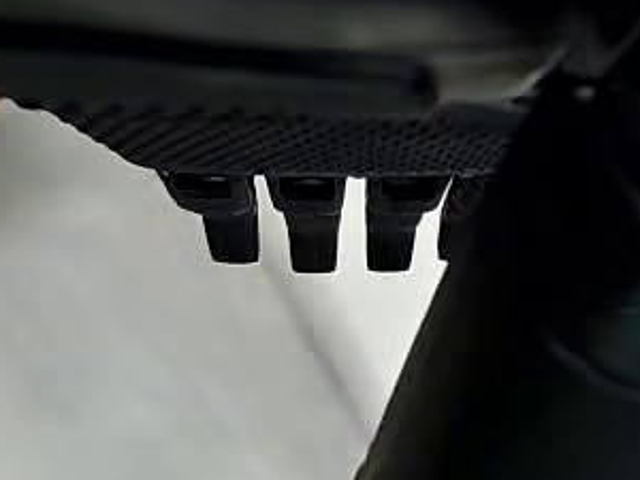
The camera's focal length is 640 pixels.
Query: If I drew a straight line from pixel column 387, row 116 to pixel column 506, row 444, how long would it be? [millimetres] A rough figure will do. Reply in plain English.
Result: Measured in 3D, the distance from pixel column 387, row 116 to pixel column 506, row 444 is 34 mm.
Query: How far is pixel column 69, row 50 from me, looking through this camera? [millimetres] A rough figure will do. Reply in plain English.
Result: Pixel column 69, row 50 is at a depth of 61 mm.
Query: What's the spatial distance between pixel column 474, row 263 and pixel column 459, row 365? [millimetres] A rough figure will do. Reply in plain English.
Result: The distance of pixel column 474, row 263 from pixel column 459, row 365 is about 10 mm.
